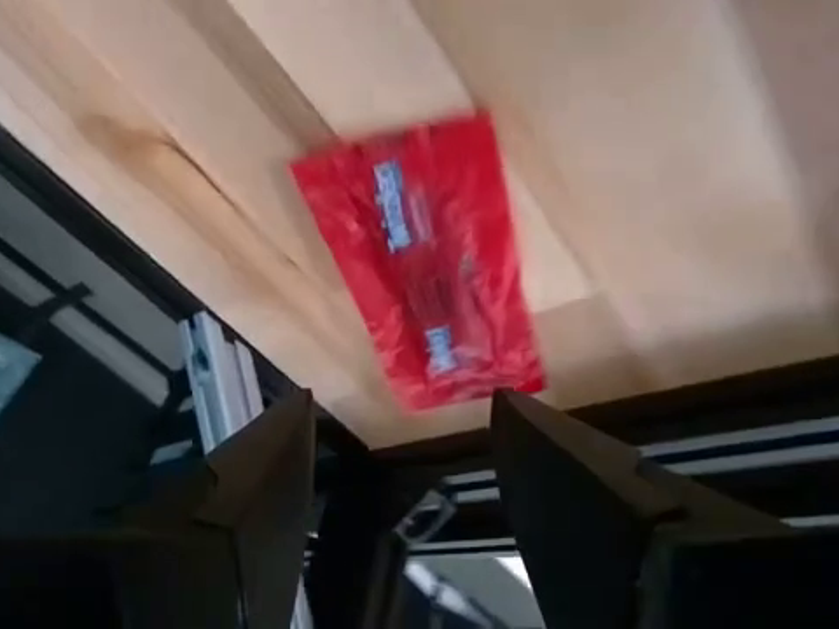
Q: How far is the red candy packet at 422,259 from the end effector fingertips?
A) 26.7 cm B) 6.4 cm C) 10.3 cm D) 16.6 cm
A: B
